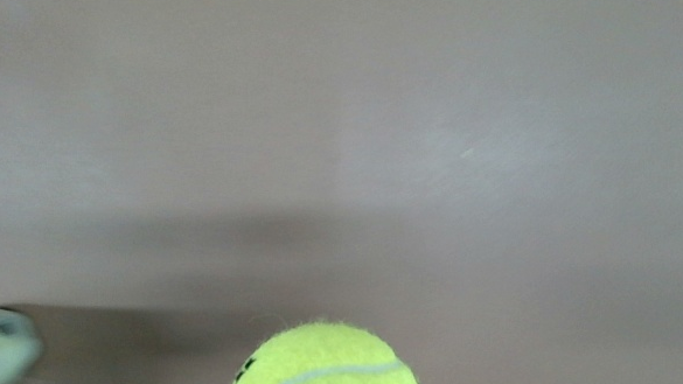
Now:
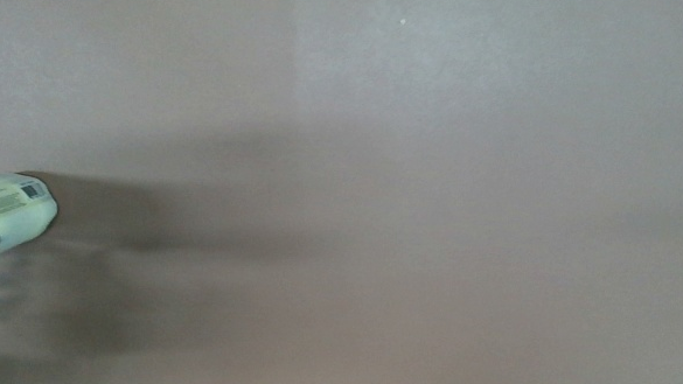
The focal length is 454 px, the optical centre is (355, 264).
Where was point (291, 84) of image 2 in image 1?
[330, 218]
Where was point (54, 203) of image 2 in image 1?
[39, 344]
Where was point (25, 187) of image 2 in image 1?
[2, 325]
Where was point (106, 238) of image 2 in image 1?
out of view
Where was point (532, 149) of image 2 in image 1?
[628, 305]
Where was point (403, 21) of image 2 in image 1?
[468, 152]
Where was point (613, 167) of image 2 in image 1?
out of view
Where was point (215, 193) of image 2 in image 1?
[229, 339]
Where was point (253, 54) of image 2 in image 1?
[288, 183]
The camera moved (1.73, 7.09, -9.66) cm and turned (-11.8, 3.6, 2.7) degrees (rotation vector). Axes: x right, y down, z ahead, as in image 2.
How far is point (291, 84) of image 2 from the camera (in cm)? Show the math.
Match in image 1: (330, 218)
Lens distortion: small
Without the rotation = (330, 218) rotated by (11.8, -3.6, -2.7) degrees = (295, 122)
Shift in y = 122 − 84 = 38 px
Pixels from centre = 122 − 264 = -142 px
Depth = (focal length × move down − pixels from centre × move ahead) / shift = (454 × 7.09 − (-142) × (-9.66)) / 38 = (3218.86 − 1371.72) / 38 = 1847.14 / 38 = 48.6 cm
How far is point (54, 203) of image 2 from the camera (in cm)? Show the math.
Match in image 1: (39, 344)
Lens distortion: small
Without the rotation = (39, 344) rotated by (11.8, -3.6, -2.7) degrees = (3, 267)
Shift in y = 267 − 203 = 64 px
Pixels from centre = 267 − 264 = 3 px
Depth = (focal length × move down − pixels from centre × move ahead) / shift = (454 × 7.09 − 3 × (-9.66)) / 64 = (3218.86 − (-28.98)) / 64 = 3247.84 / 64 = 50.7 cm
